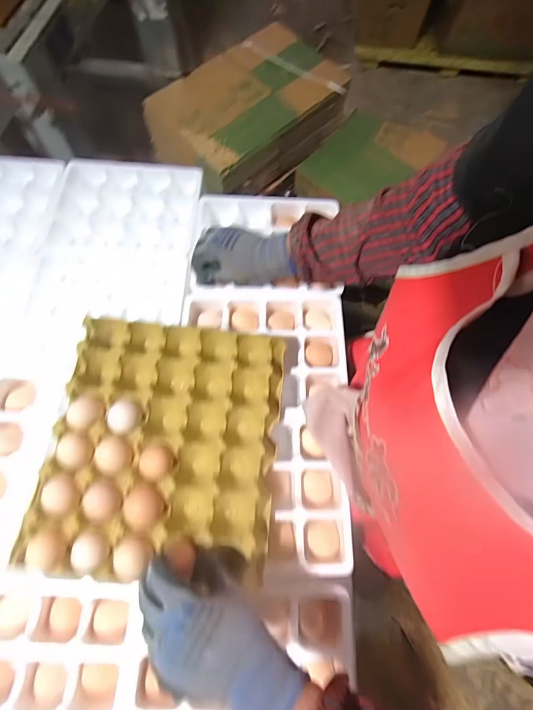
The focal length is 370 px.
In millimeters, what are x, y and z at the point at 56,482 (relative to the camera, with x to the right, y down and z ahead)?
(-246, 145, 464)

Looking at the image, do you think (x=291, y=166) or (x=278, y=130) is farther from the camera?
(x=291, y=166)

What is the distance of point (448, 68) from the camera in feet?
5.775

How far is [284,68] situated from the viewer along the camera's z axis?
2.810 feet

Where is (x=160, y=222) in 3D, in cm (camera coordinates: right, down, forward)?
(-18.3, -23.6, 63.2)

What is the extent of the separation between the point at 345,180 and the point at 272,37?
0.405 m

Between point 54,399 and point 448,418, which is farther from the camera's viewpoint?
point 54,399

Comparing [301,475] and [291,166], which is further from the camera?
[291,166]

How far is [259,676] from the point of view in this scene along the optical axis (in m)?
0.330

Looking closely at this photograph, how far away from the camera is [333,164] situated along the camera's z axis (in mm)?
884

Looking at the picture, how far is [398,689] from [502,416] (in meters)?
1.444

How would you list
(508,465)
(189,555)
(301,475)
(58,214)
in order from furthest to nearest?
1. (58,214)
2. (301,475)
3. (189,555)
4. (508,465)

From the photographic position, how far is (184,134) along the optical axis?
0.804m

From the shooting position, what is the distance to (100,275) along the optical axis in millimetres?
606

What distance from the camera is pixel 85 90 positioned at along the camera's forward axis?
3.953 feet

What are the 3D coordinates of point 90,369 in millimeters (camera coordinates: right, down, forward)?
(-235, 15, 510)

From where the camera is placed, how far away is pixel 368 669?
4.009 feet

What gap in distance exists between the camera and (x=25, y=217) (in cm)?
62.7

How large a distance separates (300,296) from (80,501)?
1.286ft

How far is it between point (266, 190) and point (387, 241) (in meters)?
0.636

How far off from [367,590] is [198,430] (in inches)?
43.41

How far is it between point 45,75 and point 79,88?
0.244 meters

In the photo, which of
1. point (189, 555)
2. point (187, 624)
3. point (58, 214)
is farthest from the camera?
point (58, 214)
